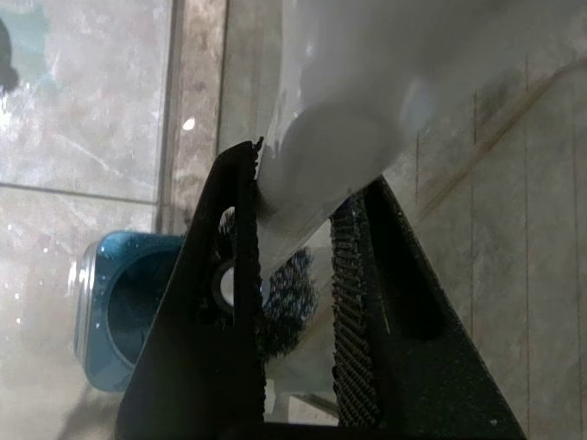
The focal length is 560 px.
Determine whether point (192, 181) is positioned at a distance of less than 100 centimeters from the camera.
yes

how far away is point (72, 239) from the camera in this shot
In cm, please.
49.4 centimeters

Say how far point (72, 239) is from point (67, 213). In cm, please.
2.4 centimeters

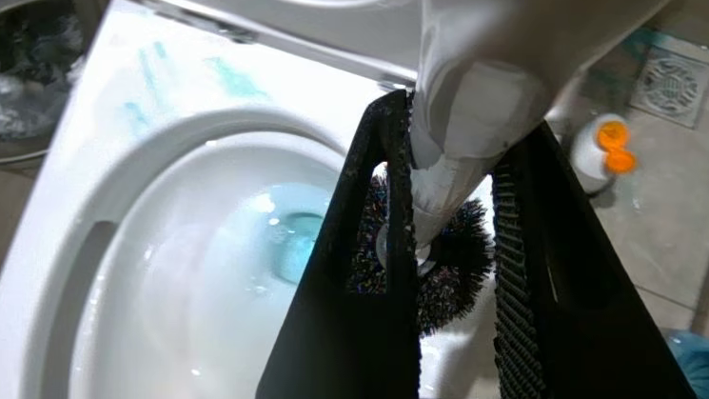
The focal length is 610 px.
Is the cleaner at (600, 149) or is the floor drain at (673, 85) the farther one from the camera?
the floor drain

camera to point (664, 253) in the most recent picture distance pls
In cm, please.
81.1 centimeters

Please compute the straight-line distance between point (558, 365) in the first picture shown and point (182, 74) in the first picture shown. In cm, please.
53.6 centimeters

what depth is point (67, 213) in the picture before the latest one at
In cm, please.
49.6 centimeters

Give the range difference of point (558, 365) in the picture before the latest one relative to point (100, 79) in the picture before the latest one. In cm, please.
16.4 centimeters

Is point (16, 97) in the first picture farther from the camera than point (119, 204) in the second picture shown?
no

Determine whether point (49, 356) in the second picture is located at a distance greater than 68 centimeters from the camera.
no

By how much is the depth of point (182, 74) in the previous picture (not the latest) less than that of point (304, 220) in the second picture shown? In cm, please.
18.3 centimeters

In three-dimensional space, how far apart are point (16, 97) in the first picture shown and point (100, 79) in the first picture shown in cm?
7.9 centimeters

